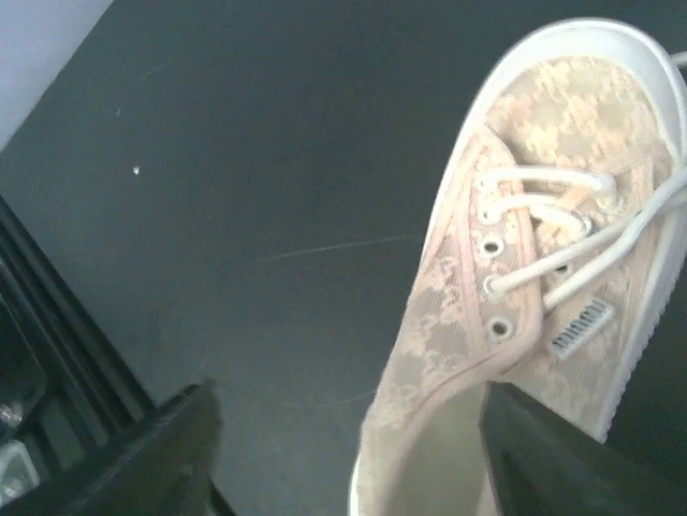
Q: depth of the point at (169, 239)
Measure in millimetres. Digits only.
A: 313
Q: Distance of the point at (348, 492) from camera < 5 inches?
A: no
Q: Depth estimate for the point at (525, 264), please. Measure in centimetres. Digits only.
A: 15.3
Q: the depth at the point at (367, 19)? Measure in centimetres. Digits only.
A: 30.4
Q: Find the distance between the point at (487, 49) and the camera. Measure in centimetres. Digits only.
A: 25.2
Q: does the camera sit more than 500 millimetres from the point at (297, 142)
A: no
